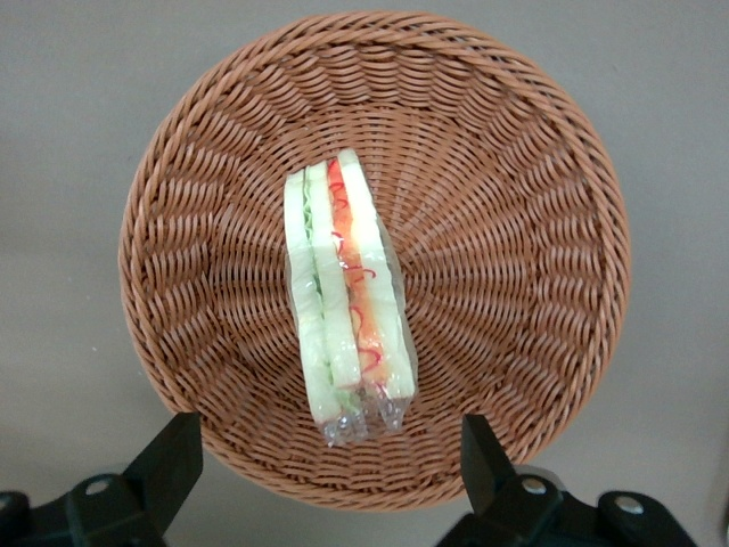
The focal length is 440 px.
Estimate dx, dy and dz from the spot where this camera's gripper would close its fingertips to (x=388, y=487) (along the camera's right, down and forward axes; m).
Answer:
(0.026, 0.083, 0.124)

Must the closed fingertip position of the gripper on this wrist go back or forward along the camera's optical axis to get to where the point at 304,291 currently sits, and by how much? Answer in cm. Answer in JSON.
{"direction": "forward", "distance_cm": 4.8}

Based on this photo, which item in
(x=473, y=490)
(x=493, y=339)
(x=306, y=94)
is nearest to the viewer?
(x=473, y=490)

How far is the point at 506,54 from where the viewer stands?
0.226 m

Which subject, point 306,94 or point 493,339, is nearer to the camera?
point 306,94

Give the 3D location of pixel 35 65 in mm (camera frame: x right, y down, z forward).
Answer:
(-212, -137, 281)

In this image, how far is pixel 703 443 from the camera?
0.332 metres

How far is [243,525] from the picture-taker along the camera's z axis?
0.348m

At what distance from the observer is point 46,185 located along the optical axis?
29.6 centimetres

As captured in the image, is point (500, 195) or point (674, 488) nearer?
point (500, 195)

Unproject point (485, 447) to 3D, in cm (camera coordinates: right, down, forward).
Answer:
(3.3, 4.7, 12.3)

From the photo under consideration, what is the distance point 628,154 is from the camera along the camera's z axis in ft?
0.955

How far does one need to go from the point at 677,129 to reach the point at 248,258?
293 millimetres

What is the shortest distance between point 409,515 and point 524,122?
296mm

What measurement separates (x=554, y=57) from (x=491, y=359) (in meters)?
0.201

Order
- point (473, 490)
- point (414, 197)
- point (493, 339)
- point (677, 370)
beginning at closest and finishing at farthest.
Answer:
1. point (473, 490)
2. point (414, 197)
3. point (493, 339)
4. point (677, 370)

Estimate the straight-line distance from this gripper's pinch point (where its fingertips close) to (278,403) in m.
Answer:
0.161

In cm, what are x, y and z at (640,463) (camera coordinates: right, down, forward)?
(20.9, 14.0, 33.6)

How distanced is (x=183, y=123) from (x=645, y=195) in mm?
293

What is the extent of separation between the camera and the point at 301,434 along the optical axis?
0.303 m

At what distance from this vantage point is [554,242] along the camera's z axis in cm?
27.7

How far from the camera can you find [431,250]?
288 millimetres

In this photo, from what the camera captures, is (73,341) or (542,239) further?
(73,341)

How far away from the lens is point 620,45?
0.912 feet

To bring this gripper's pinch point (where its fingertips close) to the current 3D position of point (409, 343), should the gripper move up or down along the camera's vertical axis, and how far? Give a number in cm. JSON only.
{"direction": "up", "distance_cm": 2.2}

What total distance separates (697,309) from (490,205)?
0.173 m

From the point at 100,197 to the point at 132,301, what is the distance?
0.090m
